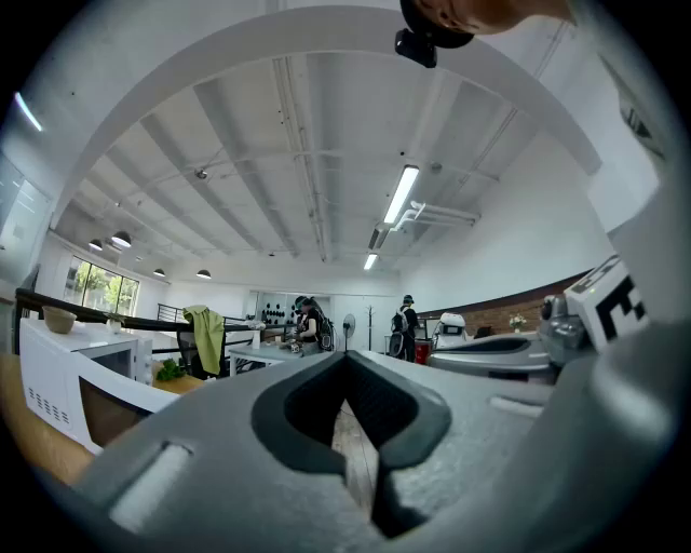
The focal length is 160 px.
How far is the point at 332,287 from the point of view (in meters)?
5.545

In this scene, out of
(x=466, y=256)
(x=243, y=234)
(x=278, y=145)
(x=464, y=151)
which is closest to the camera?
(x=464, y=151)

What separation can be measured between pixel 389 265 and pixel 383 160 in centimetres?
383.3

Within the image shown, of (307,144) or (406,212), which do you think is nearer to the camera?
(307,144)

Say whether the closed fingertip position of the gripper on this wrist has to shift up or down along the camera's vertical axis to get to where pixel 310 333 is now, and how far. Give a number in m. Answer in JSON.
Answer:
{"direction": "down", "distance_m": 0.692}

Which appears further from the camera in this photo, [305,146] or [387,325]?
[387,325]

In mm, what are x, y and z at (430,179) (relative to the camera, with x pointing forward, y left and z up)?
(2200, -1343, 1442)

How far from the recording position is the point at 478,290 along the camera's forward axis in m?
2.325

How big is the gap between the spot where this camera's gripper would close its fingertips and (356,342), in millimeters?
5281

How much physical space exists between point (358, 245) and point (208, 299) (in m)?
5.566

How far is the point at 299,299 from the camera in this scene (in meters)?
2.163

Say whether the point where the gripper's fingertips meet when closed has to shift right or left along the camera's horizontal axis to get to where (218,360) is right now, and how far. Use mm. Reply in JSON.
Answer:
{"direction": "left", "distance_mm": 1118}

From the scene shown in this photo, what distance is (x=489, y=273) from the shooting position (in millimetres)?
2099

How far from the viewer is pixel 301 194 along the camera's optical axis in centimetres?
306.4

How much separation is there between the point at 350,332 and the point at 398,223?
3623mm

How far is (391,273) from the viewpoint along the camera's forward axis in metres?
5.785

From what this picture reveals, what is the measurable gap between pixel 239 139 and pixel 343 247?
377.0 centimetres

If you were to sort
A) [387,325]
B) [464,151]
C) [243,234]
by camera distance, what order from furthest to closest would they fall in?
[387,325]
[243,234]
[464,151]

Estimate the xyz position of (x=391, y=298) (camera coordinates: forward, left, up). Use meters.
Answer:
(5.424, -1.593, -0.939)

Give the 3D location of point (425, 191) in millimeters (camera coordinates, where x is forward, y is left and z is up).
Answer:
(2447, -1377, 1356)

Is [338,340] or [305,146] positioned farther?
[338,340]

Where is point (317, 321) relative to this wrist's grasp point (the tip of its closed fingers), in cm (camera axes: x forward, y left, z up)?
(188.3, 34.8, -58.0)

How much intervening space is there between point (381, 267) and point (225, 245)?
18.885 feet

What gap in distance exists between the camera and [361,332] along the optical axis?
5012 millimetres

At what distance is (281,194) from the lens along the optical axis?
306.8 cm

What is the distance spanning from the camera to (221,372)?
113.1cm

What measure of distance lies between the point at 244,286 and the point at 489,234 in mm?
6807
